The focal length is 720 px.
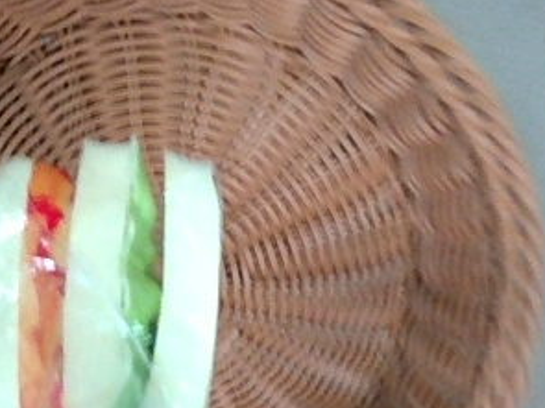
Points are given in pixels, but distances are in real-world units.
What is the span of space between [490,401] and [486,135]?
0.101 meters

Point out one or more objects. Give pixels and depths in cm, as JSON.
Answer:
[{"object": "sandwich", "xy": [85, 388], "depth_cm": 12.3}, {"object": "basket", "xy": [339, 218], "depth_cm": 29.7}]

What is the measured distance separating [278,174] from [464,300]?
87 millimetres

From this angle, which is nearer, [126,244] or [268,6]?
[126,244]

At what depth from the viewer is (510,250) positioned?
25.7 centimetres

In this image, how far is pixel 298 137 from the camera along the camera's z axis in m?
0.291

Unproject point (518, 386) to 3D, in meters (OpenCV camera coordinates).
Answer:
(0.091, 0.068, 0.270)

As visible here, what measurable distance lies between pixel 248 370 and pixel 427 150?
0.403 feet

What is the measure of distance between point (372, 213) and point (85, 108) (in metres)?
0.123

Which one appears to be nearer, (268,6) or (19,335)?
(19,335)

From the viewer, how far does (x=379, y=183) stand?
0.975 feet

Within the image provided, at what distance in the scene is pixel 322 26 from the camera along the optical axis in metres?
0.258

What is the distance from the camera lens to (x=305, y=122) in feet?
0.950

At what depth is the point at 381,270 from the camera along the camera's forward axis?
0.999 feet

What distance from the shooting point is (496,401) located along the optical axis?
0.896 ft

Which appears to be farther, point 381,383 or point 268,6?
point 381,383

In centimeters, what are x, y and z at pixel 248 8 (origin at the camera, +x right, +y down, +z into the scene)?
(-0.9, -6.9, 26.7)

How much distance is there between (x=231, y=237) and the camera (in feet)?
0.990
